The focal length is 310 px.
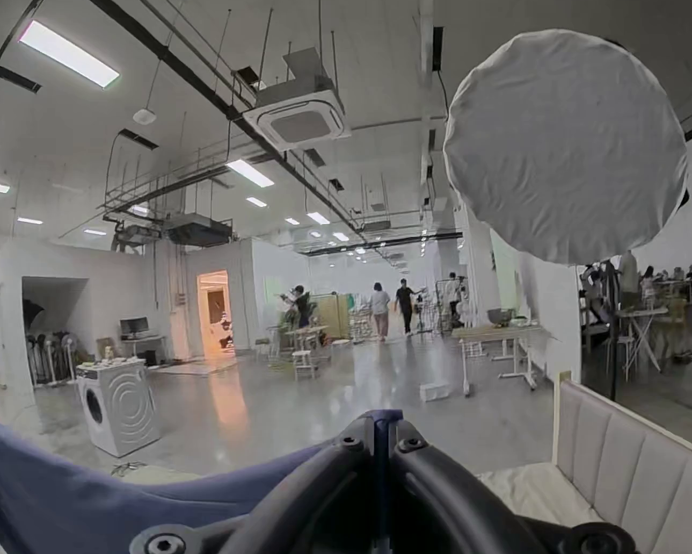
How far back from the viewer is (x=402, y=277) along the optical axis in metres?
7.728

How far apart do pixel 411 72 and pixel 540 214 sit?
17.288 feet

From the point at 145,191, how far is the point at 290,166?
17.044 ft

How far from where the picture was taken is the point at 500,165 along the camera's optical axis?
88.7cm

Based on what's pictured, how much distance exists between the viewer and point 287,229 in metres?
8.340

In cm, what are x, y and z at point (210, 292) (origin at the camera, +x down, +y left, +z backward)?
(39.0, 375.5, -793.3)

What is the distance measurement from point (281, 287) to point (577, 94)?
7852 mm

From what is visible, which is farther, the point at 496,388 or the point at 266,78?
the point at 266,78

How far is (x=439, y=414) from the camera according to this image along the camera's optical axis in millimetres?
2698

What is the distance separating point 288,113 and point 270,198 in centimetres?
554.4

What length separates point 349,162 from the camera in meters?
8.168

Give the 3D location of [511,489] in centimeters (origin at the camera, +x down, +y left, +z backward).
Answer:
(74.6, -56.3, -78.5)

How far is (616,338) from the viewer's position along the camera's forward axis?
978mm

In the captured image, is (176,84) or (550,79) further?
(176,84)

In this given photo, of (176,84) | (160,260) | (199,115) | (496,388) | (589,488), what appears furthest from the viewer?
(160,260)

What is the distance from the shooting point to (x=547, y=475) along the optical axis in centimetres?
78.4

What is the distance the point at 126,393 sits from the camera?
2.278 meters

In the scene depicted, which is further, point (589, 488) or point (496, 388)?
point (496, 388)

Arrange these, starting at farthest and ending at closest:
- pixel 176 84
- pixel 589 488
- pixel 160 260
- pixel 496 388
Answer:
1. pixel 160 260
2. pixel 176 84
3. pixel 496 388
4. pixel 589 488

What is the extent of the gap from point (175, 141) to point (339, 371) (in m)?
6.195

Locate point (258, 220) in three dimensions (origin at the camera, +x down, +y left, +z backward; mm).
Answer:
(-1623, 2509, -8440)

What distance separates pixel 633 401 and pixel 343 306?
6.223 metres

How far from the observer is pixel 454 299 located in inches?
281.06
